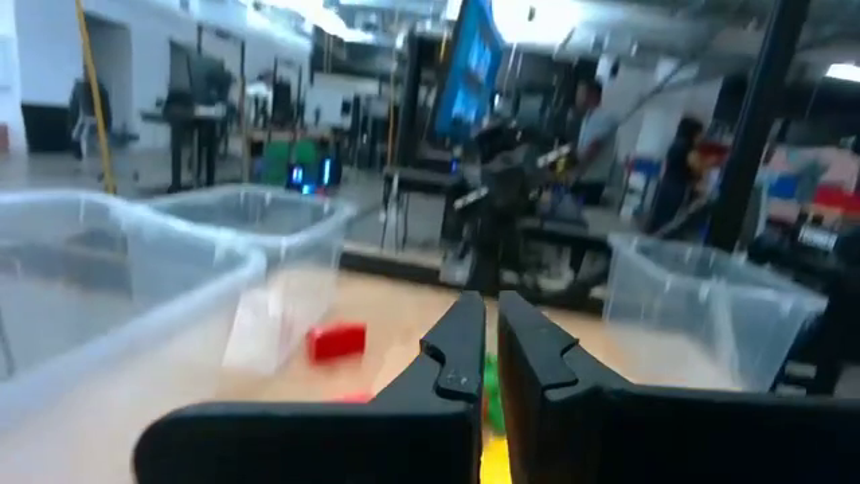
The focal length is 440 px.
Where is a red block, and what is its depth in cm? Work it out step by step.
Position in the image: (336, 342)
Opposite edges: (307, 346), (364, 335)
Size in pixels = sqrt((364 - 307)^2 + (346 - 335)^2) = 58 px
Physical size ≈ 6.5 cm
Distance from the camera = focal length * physical size / size in pixels = 440 * 6.5 / 58 = 49.3 cm
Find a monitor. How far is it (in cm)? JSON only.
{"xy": [473, 58], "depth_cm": 139.8}
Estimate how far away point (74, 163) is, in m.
4.10
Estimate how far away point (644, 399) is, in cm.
4.3
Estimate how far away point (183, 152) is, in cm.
395.7
